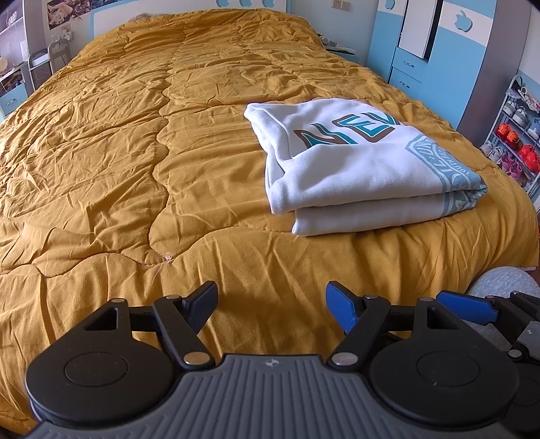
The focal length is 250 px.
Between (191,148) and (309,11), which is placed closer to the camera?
(191,148)

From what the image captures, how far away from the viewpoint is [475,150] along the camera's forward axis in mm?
388

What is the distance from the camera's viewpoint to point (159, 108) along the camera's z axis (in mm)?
431

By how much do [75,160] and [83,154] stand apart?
0.020 m

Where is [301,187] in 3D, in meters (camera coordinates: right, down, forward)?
(0.022, -0.026, 0.175)

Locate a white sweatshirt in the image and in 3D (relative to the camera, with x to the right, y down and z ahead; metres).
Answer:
(358, 165), at (0.075, -0.051, 0.204)

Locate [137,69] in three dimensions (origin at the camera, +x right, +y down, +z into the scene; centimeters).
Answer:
(-51.6, -60.2, 73.3)

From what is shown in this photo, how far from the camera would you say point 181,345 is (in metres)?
0.064

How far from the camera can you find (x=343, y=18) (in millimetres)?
1538

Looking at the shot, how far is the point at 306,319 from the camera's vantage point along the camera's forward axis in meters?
0.156

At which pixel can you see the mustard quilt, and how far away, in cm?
(135, 152), 31.3 cm

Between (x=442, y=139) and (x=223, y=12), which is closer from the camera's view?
(x=442, y=139)

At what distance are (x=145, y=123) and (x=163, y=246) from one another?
31.2cm

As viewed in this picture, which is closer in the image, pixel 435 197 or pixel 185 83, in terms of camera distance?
pixel 435 197

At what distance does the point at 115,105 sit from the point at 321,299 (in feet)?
1.891

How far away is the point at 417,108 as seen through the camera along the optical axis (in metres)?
0.536

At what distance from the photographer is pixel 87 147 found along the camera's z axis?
0.333 meters

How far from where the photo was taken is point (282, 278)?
0.556ft

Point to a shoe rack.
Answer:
[516, 135]

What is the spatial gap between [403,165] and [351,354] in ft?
0.621
